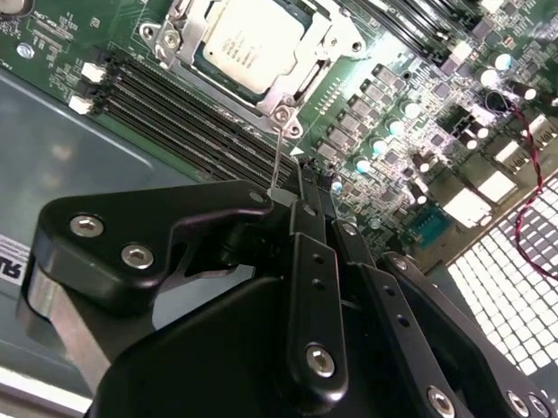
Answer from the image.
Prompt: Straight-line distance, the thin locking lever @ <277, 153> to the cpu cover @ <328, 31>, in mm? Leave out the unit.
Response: 71

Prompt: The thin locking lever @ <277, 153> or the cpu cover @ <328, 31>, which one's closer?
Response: cpu cover

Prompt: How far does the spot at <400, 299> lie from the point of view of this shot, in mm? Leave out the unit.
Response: 92

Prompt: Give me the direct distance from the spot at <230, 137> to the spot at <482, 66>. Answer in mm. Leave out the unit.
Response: 143

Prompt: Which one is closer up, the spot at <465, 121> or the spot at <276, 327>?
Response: spot at <276, 327>

